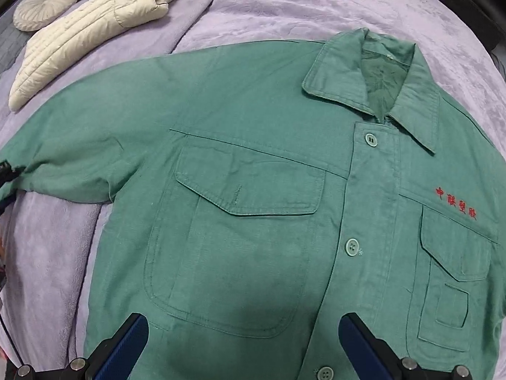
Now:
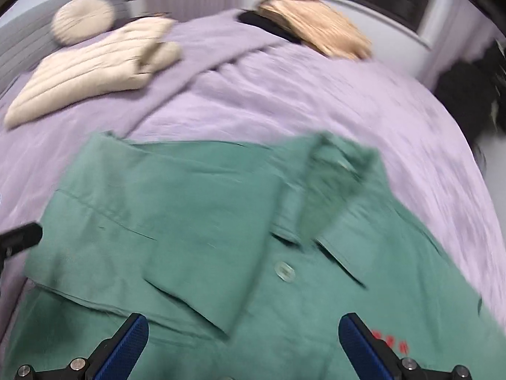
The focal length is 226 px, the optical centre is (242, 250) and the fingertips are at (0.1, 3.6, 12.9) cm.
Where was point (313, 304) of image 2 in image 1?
[399, 167]
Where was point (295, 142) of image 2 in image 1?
[344, 36]
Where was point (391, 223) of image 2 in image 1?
[440, 105]
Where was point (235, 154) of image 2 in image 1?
[293, 49]
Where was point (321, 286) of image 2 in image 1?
[400, 152]
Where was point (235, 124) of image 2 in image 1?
[278, 27]
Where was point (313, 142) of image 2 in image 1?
[360, 35]
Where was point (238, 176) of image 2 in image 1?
[303, 65]
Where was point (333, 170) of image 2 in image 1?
[381, 60]
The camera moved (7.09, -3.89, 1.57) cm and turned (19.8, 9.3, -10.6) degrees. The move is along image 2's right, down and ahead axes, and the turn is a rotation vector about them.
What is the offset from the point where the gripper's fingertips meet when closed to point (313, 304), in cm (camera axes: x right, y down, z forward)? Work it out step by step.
Same point in image 1: (399, 167)
Lens distortion: too large to triangulate
Depth ≈ 20.4 cm
Right of the camera ≈ 6.8 cm
Down from the camera ≈ 5.1 cm
From the fingertips = (right, down, depth) - fingertips = (6.8, 5.1, 20.4) - (0.1, 3.6, 12.9) = (6.7, 1.5, 7.5) cm
Is that point where the fingertips would close? no
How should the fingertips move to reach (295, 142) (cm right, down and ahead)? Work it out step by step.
Same point in image 1: (344, 36)
Lens distortion: too large to triangulate
Depth ≈ 24.7 cm
Right of the camera ≈ 6.4 cm
Down from the camera ≈ -13.1 cm
From the fingertips = (right, down, depth) - fingertips = (6.4, -13.1, 24.7) - (0.1, 3.6, 12.9) = (6.3, -16.7, 11.8) cm
Is that point where the fingertips would close? no
